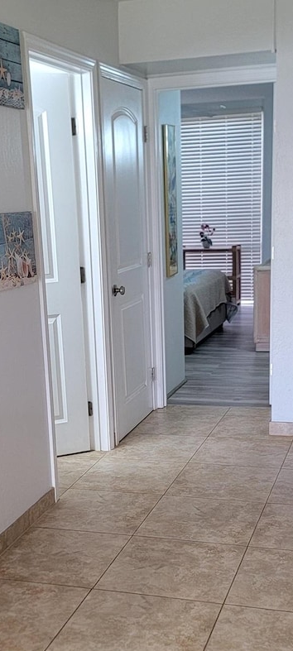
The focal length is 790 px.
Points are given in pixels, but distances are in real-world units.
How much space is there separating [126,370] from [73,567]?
1.96 metres

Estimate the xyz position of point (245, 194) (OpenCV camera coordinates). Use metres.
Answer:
(1.23, -1.60, 10.10)

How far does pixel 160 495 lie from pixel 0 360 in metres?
1.16

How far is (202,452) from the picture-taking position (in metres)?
4.60

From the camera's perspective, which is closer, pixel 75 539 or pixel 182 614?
pixel 182 614

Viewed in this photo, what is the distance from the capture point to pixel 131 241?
16.6ft

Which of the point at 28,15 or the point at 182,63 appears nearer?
the point at 28,15

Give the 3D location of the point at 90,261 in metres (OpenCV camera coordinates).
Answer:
(-0.31, -0.35, 4.51)

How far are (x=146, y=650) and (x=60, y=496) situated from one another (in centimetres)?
155

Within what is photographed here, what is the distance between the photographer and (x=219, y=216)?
10248mm

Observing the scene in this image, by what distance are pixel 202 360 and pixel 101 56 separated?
11.1 ft

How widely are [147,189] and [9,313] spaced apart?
2.20 meters

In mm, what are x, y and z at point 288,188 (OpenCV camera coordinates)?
(814, -779, 4678)

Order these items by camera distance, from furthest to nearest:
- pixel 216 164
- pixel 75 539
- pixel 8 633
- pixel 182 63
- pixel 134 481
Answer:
pixel 216 164 > pixel 182 63 > pixel 134 481 > pixel 75 539 > pixel 8 633

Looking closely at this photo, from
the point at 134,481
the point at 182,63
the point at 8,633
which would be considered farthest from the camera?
the point at 182,63

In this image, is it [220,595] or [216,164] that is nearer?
[220,595]

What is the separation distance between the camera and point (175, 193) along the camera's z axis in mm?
5991

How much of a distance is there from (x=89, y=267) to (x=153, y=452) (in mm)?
1135

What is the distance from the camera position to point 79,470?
438 cm

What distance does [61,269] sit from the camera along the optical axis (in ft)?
14.5

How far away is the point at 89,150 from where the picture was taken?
4408 mm

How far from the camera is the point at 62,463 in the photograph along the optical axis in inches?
178

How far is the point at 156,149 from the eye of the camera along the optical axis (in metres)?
5.37
